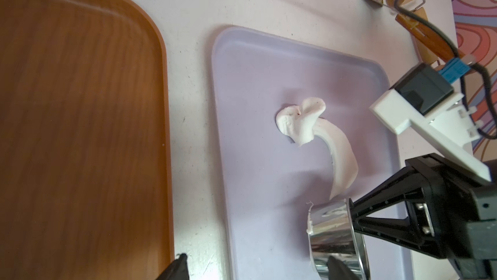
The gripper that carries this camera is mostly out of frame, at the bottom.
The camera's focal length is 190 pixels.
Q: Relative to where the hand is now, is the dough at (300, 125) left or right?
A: Right.
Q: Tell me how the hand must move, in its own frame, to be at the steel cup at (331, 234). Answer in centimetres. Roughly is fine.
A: You'd move 7 centimetres right, 4 centimetres down and 6 centimetres forward.
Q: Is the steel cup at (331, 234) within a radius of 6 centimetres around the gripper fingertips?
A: No.
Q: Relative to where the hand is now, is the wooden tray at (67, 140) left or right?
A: Left.
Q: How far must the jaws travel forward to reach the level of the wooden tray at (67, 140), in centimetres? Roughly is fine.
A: 5 centimetres.
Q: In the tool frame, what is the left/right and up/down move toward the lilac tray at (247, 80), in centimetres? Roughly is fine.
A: 1 centimetre left, 7 centimetres up.
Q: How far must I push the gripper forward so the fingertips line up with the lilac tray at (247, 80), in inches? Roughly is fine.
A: 5 inches.
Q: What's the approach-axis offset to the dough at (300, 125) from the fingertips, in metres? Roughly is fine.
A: 0.12 metres.
